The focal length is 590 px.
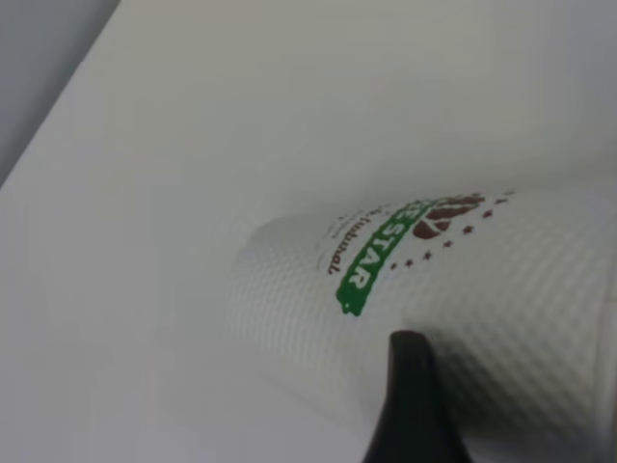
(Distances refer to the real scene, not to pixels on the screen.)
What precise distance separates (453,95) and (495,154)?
0.091ft

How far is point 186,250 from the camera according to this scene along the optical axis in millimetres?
304

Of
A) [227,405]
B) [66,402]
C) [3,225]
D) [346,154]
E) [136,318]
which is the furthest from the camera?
[3,225]

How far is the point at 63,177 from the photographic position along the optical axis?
14.58 inches

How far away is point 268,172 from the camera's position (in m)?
0.271

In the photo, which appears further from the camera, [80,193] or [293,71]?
[80,193]

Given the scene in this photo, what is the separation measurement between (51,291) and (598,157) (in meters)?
0.324

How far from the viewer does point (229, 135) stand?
285 mm

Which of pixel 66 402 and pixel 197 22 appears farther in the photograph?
pixel 66 402

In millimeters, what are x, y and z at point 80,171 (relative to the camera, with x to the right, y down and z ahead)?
(-142, -41, 359)

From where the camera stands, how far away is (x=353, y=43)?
0.797 feet

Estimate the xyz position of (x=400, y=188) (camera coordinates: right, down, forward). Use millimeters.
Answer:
(33, -20, 230)

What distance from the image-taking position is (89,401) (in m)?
0.354

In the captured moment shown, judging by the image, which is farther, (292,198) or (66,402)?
(66,402)

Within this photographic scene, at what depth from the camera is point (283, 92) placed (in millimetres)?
265

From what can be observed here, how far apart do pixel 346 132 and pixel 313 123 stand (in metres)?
0.018

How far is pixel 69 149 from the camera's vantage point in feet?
1.200

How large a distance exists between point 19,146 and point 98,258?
0.403 feet

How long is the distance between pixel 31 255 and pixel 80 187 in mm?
70

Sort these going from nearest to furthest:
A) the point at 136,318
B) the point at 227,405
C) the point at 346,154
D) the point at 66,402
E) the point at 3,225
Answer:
1. the point at 346,154
2. the point at 227,405
3. the point at 136,318
4. the point at 66,402
5. the point at 3,225

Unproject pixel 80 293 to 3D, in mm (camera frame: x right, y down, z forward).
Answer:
(-142, 33, 360)

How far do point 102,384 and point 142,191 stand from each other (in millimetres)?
116

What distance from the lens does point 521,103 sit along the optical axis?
203mm
